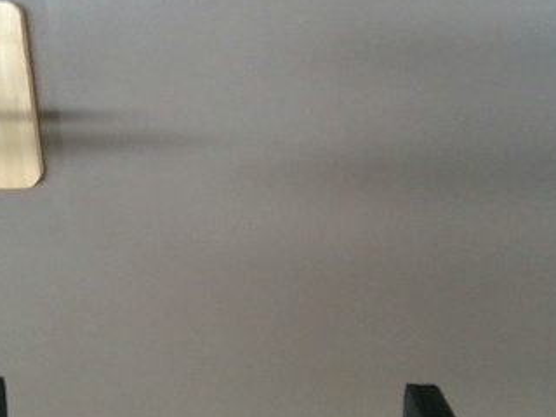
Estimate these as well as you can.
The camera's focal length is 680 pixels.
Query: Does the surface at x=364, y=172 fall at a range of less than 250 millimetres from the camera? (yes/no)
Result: No
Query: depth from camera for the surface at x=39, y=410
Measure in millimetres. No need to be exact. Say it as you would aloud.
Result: Six hundred sixty-one millimetres
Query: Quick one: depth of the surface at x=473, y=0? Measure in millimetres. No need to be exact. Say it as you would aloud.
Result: Five hundred forty-nine millimetres
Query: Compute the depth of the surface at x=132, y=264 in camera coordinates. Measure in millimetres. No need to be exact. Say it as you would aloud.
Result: Six hundred fifteen millimetres
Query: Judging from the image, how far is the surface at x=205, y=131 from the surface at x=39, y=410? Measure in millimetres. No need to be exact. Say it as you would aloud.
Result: Three hundred twenty-seven millimetres
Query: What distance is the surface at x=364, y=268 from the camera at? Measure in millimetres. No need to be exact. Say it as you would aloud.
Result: Six hundred twenty-two millimetres
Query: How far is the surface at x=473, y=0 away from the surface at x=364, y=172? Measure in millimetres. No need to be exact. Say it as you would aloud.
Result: One hundred sixty-nine millimetres
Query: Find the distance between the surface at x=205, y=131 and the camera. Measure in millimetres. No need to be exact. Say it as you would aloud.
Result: Five hundred seventy-seven millimetres
